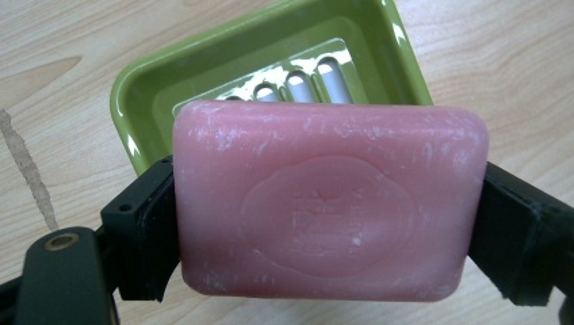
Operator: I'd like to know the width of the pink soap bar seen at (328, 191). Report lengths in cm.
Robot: 5.1 centimetres.
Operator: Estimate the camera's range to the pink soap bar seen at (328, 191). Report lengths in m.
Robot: 0.071 metres.
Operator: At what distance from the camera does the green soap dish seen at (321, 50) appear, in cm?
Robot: 14.8 centimetres.
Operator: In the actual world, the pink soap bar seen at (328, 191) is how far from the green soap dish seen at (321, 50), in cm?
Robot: 10.0 centimetres.
